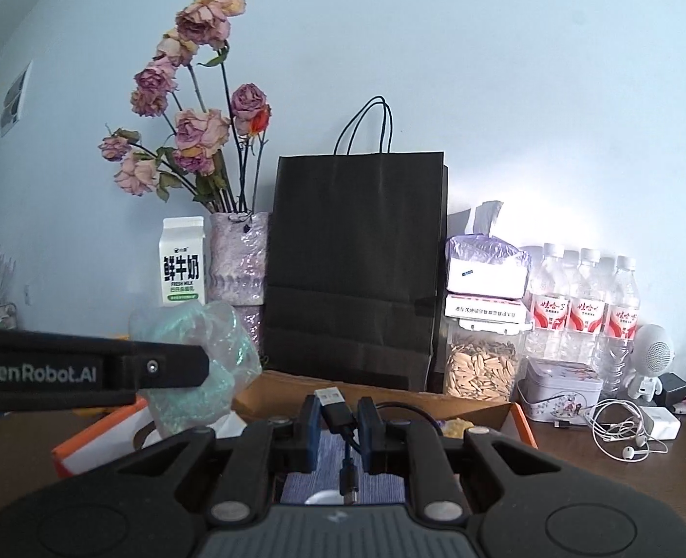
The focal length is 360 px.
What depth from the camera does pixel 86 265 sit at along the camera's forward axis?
2.978 ft

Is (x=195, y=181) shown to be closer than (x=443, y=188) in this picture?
No

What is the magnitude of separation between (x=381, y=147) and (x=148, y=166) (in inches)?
14.61

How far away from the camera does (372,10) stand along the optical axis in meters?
0.535

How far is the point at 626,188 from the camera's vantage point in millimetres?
436

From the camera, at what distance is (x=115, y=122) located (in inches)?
31.63

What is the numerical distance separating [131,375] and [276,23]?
29.83 inches

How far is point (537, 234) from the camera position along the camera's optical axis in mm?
499

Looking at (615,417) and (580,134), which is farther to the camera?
(580,134)

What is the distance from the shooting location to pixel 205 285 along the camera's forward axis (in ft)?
1.860

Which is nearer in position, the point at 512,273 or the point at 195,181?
the point at 512,273

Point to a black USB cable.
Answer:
[335,409]

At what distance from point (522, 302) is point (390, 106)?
374mm

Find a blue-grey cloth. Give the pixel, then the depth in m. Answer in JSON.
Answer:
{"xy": [328, 460], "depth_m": 0.239}

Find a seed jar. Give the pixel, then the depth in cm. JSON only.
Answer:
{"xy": [482, 363], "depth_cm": 43.4}

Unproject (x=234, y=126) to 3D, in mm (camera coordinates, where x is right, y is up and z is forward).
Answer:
(-152, 219, 467)

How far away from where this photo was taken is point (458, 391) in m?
0.450

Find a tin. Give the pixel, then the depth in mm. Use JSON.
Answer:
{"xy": [560, 397], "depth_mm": 383}

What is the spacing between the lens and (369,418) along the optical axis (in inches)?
4.22

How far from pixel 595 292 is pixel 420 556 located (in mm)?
550

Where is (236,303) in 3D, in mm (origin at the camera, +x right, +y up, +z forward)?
(-167, -36, 553)
